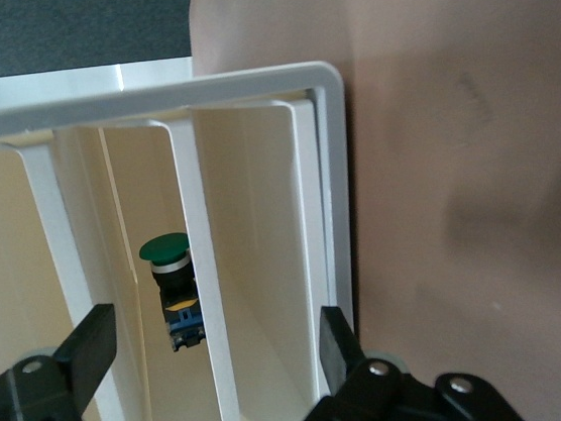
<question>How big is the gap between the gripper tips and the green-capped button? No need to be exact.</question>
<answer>5 in</answer>
